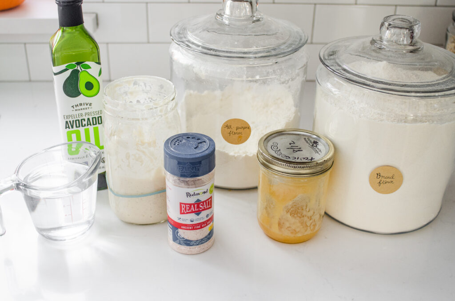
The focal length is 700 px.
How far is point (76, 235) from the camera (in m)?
0.879
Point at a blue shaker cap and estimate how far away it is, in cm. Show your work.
Location: (189, 155)
Opposite edges: (164, 156), (214, 153)
Size in the image = √((214 - 164)² + (156 - 153)²) = 50 px
True size ≈ 5.7 cm
Distance from the camera = focal length × true size / size in the image = 700 × 5.7 / 50 = 79.8 cm
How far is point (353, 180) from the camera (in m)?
0.870
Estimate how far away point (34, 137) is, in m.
1.078
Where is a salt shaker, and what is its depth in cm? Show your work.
Location: (190, 192)
Opposite edges: (189, 132), (191, 253)
Size in the image = √((191 - 189)² + (253 - 132)²) = 121 px
True size ≈ 14.1 cm
Distance from the camera = focal length × true size / size in the image = 700 × 14.1 / 121 = 81.6 cm
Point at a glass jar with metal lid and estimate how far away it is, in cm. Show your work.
Location: (293, 183)
Opposite edges: (287, 242), (297, 128)
Size in the image = √((297 - 287)² + (242 - 128)²) = 114 px
True size ≈ 13.9 cm
Distance from the camera = focal length × true size / size in the image = 700 × 13.9 / 114 = 85.4 cm
